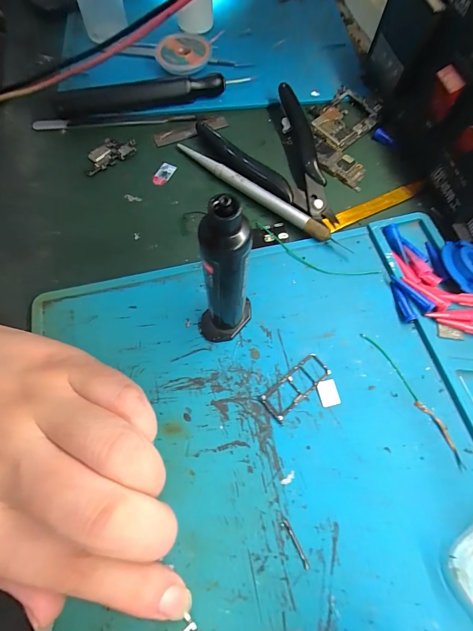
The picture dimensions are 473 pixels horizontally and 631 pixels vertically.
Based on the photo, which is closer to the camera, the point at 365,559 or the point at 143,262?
the point at 365,559

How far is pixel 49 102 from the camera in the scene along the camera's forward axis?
0.22 m

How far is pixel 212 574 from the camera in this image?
0.427 ft

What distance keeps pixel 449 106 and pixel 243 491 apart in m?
0.23

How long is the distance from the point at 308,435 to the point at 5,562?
0.409 ft

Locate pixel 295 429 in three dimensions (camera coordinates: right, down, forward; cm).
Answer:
(3.0, 5.7, 15.2)

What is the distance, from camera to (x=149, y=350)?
0.545 ft

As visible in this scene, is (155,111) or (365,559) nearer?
(365,559)

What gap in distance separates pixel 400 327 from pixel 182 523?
149 mm

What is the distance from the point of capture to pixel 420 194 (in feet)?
0.68

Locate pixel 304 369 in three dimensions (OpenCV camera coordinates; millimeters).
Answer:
(36, 29, 162)

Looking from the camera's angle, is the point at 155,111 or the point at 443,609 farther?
the point at 155,111

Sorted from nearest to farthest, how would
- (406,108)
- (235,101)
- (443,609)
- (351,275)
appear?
(443,609), (351,275), (406,108), (235,101)

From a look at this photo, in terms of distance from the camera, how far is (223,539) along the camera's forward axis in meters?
0.14

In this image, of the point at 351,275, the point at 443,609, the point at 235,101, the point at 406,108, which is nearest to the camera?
the point at 443,609

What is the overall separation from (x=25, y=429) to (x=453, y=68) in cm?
26.8

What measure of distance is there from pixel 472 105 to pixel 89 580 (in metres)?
0.27

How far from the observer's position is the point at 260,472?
0.14 metres

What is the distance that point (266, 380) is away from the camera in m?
0.16

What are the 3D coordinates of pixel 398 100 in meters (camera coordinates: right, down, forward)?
(0.112, -0.148, 0.210)

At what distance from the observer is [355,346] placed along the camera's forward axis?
168 millimetres

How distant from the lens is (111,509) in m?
0.09

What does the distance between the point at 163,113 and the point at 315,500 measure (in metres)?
0.27
